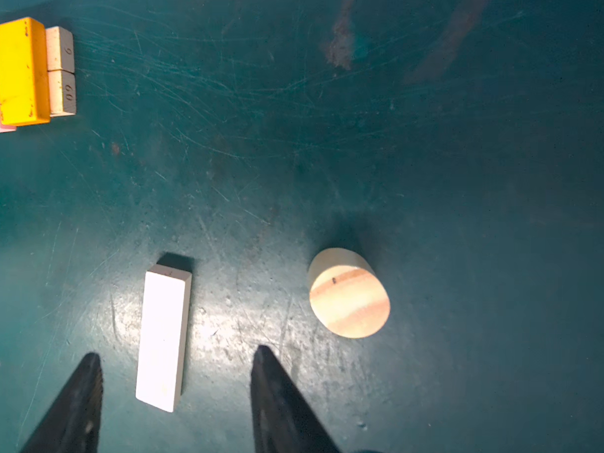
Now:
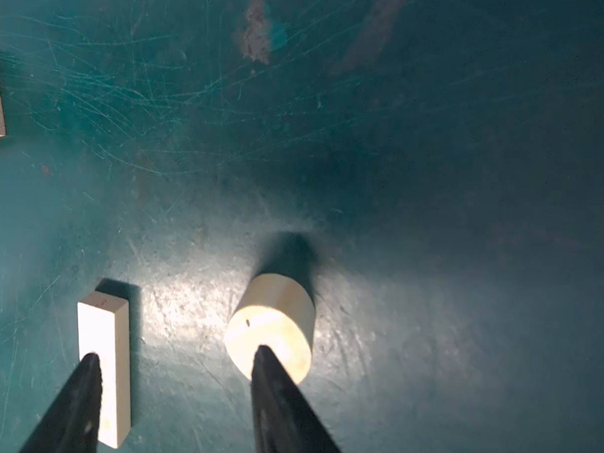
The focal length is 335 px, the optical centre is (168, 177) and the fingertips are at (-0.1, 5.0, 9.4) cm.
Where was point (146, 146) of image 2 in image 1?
[226, 132]
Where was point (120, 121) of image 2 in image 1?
[202, 108]
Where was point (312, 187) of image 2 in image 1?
[379, 175]
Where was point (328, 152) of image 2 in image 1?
[396, 146]
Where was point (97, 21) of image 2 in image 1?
[188, 19]
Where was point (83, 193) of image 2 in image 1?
[154, 172]
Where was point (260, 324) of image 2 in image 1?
[344, 282]
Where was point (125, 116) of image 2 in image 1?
[207, 105]
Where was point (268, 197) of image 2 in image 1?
[339, 182]
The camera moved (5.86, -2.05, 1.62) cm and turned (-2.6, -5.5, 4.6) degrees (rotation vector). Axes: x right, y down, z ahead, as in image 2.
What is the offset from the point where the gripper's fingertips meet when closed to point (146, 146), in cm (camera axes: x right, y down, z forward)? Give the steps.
In image 1: (226, 132)
Lens distortion: small
Without the rotation = (226, 132) rotated by (2.6, 5.5, -4.6) degrees = (256, 109)
Disparity in x = 256 - 146 = 110 px
Pixels from centre = 256 - 168 = 88 px
Depth = (focal length × move right - pixels from centre × move ahead) / disparity = (335 × 5.86 - 88 × 1.62) / 110 = (1963.1 - 142.56) / 110 = 1820.54 / 110 = 16.6 cm
Right of the camera = (x - centre x) × depth / focal length = (146 - 168) × 16.6 / 335 = -1.1 cm
Down from the camera = (y - centre y) × depth / focal length = (146 - 177) × 16.6 / 335 = -1.5 cm
Offset = (right, down, depth) - fingertips = (-1.1, -1.5, 16.6) - (-0.1, 5.0, 9.4) = (-1.0, -6.5, 7.2) cm
Is that point where the fingertips would close? no
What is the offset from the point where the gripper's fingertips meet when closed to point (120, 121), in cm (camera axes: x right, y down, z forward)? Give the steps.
In image 1: (202, 108)
Lens distortion: small
Without the rotation = (202, 108) rotated by (2.6, 5.5, -4.6) degrees = (229, 87)
Disparity in x = 229 - 120 = 109 px
Pixels from centre = 229 - 168 = 61 px
Depth = (focal length × move right - pixels from centre × move ahead) / disparity = (335 × 5.86 - 61 × 1.62) / 109 = (1963.1 - 98.82) / 109 = 1864.28 / 109 = 17.1 cm
Right of the camera ≈ -2.5 cm
Down from the camera ≈ -2.7 cm
Offset = (right, down, depth) - fingertips = (-2.5, -2.7, 17.1) - (-0.1, 5.0, 9.4) = (-2.4, -7.7, 7.7) cm
Is that point where the fingertips would close? no
